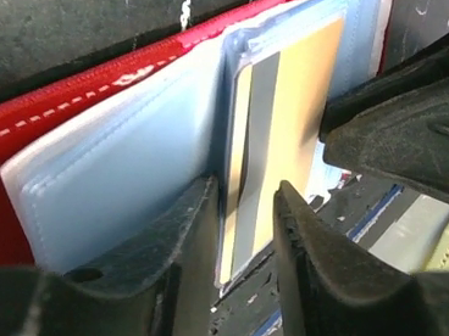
What's the distance from the claw tips to the wallet seen at [94, 152]? Reply in plain English. I estimate 60 mm.
